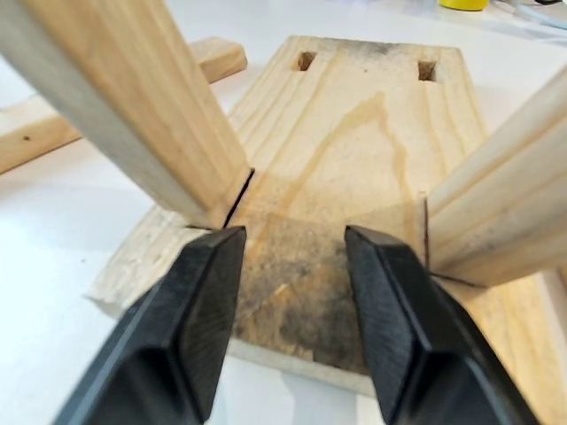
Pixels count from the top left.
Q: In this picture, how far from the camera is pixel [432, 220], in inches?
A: about 4 in
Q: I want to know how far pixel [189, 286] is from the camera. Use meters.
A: about 0.06 m
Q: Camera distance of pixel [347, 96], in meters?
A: about 0.17 m
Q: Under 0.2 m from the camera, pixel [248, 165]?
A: yes
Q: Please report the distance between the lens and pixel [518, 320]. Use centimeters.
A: about 9 cm
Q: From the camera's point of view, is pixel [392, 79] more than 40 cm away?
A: no
